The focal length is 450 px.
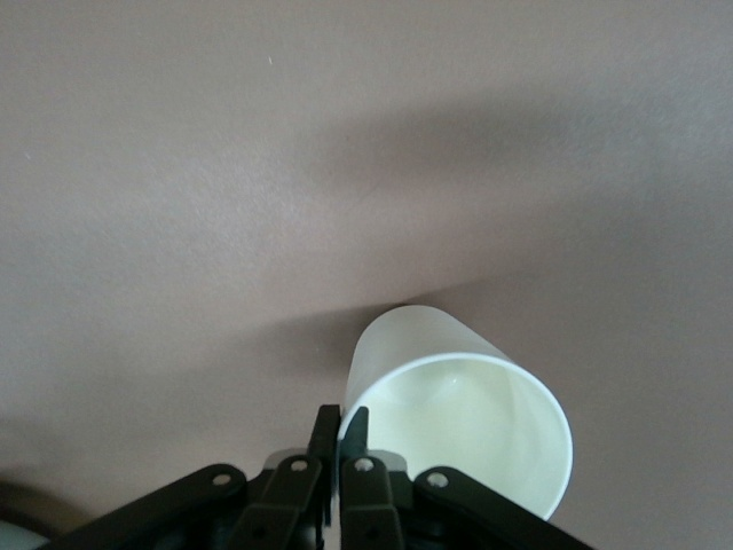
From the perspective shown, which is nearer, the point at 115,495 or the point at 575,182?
the point at 575,182

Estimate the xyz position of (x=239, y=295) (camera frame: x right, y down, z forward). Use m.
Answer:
(-0.064, 0.007, 0.217)

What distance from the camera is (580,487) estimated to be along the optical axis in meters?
0.236

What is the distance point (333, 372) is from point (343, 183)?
94 millimetres

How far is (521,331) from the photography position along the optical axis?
0.716 ft

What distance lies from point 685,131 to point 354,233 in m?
0.156

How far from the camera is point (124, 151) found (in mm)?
204

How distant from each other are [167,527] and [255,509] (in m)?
0.020

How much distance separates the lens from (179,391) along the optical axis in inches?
9.03

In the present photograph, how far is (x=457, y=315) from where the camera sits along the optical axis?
21.7 centimetres

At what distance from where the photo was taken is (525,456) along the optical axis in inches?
6.29

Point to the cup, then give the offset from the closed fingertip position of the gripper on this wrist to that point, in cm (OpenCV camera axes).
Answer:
(458, 401), offset (5.3, -0.4, 4.9)

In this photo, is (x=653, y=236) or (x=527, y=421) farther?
(x=653, y=236)

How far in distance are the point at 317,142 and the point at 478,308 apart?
0.358ft

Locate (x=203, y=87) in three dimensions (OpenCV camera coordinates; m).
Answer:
(-0.075, -0.086, 0.197)

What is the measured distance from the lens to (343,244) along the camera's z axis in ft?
0.693

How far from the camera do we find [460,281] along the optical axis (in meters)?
0.214

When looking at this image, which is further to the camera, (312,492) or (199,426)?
(199,426)
